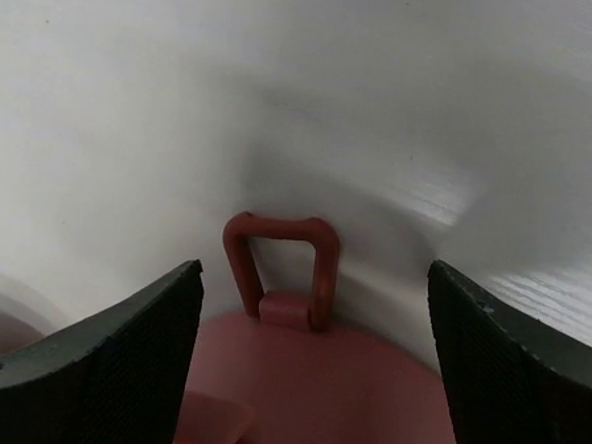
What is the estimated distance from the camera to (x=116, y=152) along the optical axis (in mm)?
180

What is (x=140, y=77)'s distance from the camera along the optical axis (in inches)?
6.26

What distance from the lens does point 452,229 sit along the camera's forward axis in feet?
0.46

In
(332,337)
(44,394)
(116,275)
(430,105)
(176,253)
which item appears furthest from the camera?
(116,275)

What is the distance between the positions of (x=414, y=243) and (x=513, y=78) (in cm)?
5.4

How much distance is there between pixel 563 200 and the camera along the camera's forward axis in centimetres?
12.1

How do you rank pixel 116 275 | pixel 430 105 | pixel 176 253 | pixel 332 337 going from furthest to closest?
1. pixel 116 275
2. pixel 176 253
3. pixel 332 337
4. pixel 430 105

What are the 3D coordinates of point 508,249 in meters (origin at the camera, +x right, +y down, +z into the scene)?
(0.056, 0.007, 0.134)

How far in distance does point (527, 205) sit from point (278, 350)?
0.08m

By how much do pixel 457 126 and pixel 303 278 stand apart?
0.230 ft

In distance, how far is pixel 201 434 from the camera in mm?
115

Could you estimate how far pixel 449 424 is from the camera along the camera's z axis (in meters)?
0.14

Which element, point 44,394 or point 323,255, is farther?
point 323,255

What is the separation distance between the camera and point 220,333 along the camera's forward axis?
16.9cm

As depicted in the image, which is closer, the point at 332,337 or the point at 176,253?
the point at 332,337

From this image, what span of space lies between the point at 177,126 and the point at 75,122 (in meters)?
0.04

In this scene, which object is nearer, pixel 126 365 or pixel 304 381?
pixel 126 365

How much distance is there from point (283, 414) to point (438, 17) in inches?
3.89

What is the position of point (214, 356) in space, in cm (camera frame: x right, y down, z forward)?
(-2.3, 3.8, 15.1)

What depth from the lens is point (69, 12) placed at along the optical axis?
158 millimetres

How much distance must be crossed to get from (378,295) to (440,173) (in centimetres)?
4.7

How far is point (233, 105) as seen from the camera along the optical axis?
14.9 cm

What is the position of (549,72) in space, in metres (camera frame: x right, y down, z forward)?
(0.056, -0.033, 0.109)
